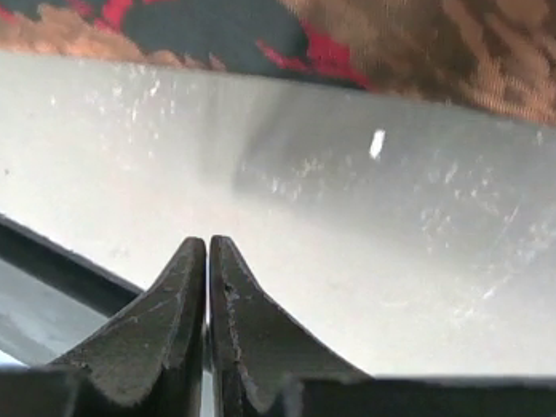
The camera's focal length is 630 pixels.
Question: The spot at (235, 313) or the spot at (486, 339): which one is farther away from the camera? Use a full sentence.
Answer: Measured from the camera, the farther of the spot at (235, 313) and the spot at (486, 339) is the spot at (486, 339).

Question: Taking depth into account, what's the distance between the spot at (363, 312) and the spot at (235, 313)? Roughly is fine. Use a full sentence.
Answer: As the crow flies, the spot at (363, 312) to the spot at (235, 313) is 9cm.

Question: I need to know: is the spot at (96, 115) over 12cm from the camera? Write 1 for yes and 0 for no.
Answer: 1

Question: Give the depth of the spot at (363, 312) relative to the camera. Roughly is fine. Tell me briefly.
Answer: The spot at (363, 312) sits 18cm from the camera.

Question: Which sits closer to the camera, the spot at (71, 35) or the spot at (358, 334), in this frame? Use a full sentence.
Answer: The spot at (71, 35) and the spot at (358, 334) differ in depth, and the closer of them is the spot at (71, 35).

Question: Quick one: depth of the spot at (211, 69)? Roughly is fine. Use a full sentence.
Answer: The distance from the camera to the spot at (211, 69) is 12cm.

